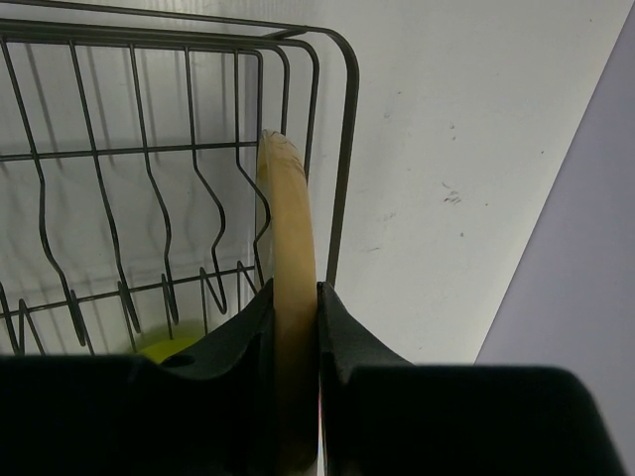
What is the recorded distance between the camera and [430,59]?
332mm

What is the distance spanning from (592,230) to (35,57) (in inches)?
22.09

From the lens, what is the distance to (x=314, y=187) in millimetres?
348

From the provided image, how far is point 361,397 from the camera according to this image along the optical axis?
3.3 centimetres

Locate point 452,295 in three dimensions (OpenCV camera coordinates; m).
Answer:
(0.188, 0.075, 0.532)

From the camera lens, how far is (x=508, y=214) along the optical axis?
0.493 metres

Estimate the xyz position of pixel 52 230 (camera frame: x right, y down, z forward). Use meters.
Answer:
(-0.186, -0.007, 0.271)

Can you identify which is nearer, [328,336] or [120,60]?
[328,336]

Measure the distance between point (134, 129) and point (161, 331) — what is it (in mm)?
183

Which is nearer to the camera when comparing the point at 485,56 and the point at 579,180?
the point at 485,56

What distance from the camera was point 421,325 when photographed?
0.537m

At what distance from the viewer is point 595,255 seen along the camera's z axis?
1.530ft

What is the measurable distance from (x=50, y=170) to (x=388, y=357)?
26.6cm

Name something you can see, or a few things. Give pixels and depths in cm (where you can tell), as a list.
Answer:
- dark wire dish rack (342, 149)
- cream plate (288, 227): 12.0 cm

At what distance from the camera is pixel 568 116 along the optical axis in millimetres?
446

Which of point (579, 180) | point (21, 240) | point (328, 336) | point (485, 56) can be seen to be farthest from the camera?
point (579, 180)

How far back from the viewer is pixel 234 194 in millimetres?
317

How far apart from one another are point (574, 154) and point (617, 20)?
14.3cm
